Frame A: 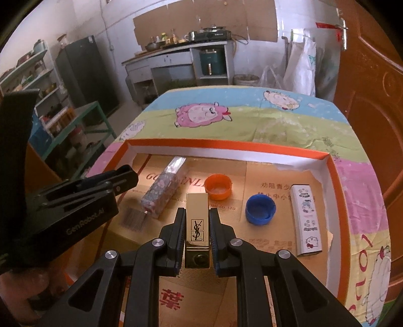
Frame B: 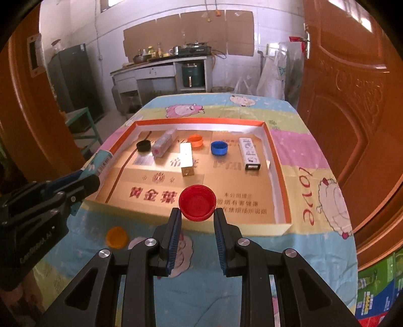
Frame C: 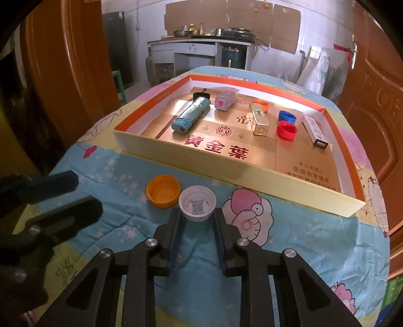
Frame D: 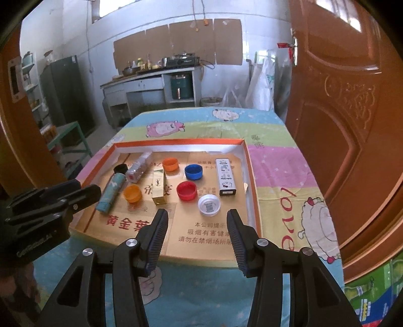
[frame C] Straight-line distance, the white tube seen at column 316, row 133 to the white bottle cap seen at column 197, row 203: 206 millimetres.
